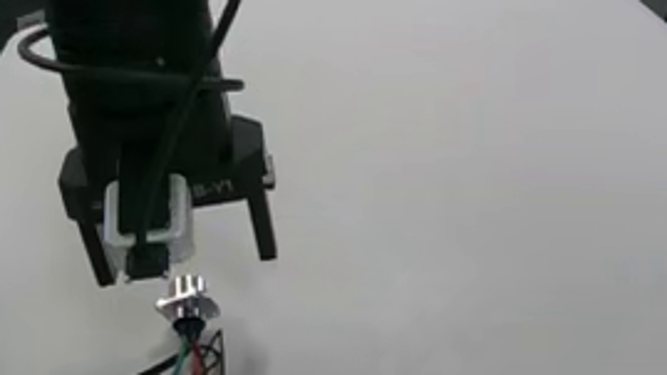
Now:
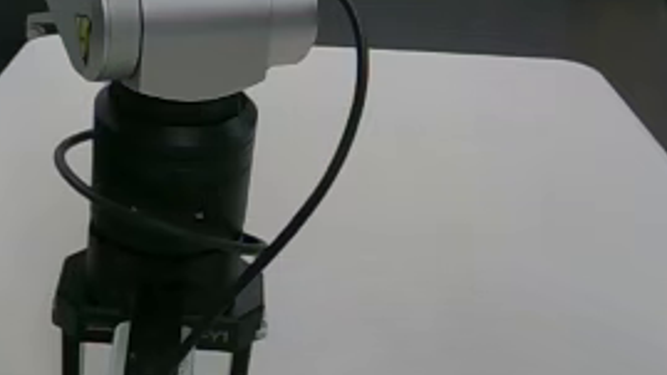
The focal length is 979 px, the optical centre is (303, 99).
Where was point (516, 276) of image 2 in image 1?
[518, 156]
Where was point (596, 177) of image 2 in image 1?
[582, 47]
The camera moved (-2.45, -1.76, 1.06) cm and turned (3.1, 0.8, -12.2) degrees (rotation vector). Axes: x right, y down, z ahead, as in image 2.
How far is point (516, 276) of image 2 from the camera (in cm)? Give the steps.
Match in image 1: (518, 156)
Lens distortion: small
With the camera's turn undone = (518, 156) rotated by (-3.1, -0.8, 12.2) degrees = (482, 252)
Shift in x = 482 − 516 = -34 px
Pixels from centre = 482 − 303 = 179 px
Depth = (focal length × move right − pixels from centre × move ahead) / shift = (979 × (-2.45) − 179 × 1.06) / (-34) = (-2398.55 − 189.74) / (-34) = -2588.29 / (-34) = 76.1 cm
